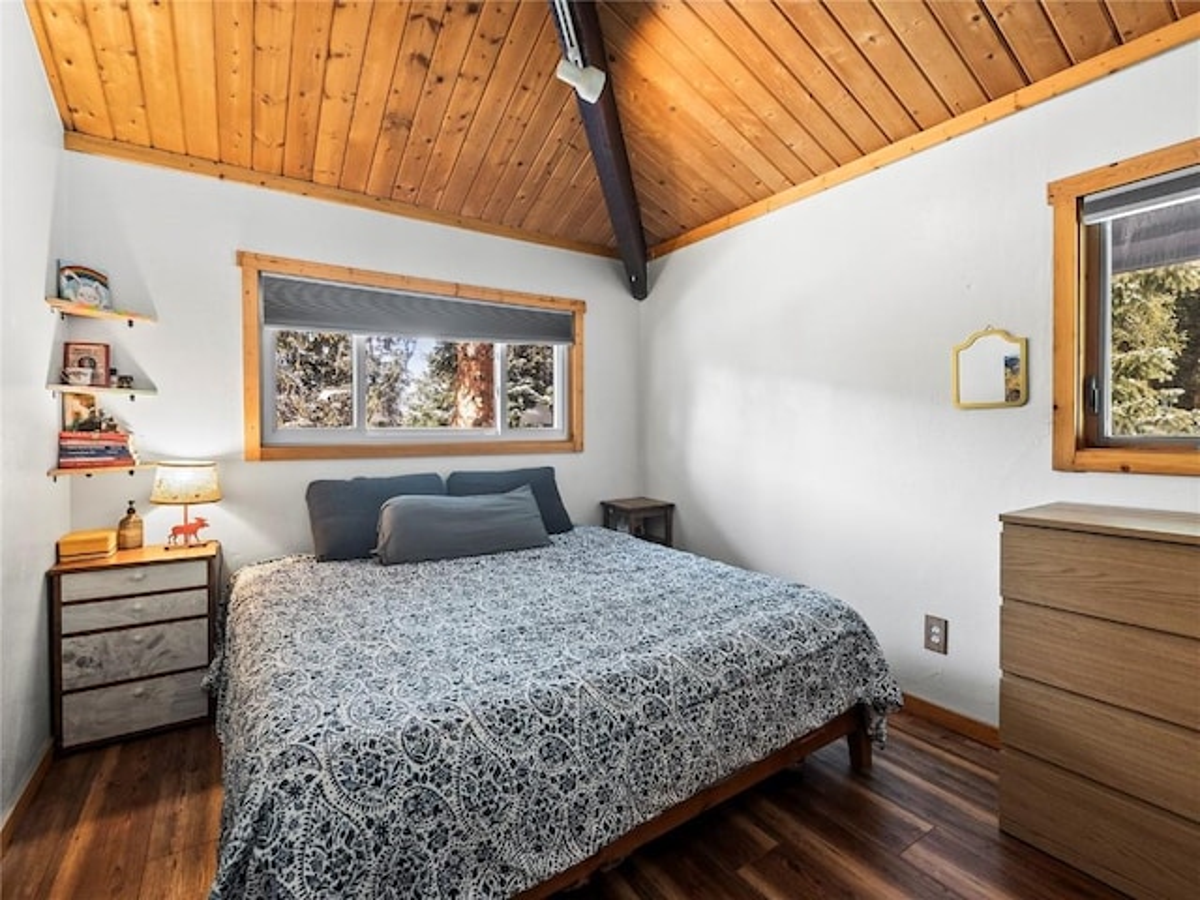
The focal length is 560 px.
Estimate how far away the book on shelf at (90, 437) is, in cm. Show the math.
Edge pixels: (58, 437), (130, 438)
Actual span ≈ 29.1 cm
Span in the image = √((130 - 58)² + (438 - 437)²) = 72 px
Depth = focal length · actual span / span in the image = 560 · 29.1 / 72 = 226.3 cm
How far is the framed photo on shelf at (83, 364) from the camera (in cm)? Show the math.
Edge pixels: (62, 364), (110, 364)
Actual span ≈ 19.8 cm
Span in the image = 110 - 62 = 48 px
Depth = focal length · actual span / span in the image = 560 · 19.8 / 48 = 231.0 cm
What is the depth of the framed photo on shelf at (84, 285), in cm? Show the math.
Edge pixels: (56, 286), (110, 286)
Actual span ≈ 21.5 cm
Span in the image = 110 - 56 = 54 px
Depth = focal length · actual span / span in the image = 560 · 21.5 / 54 = 223.0 cm
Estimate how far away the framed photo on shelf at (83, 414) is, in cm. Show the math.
Edge pixels: (61, 410), (100, 410)
Actual span ≈ 16.2 cm
Span in the image = 100 - 61 = 39 px
Depth = focal length · actual span / span in the image = 560 · 16.2 / 39 = 232.6 cm
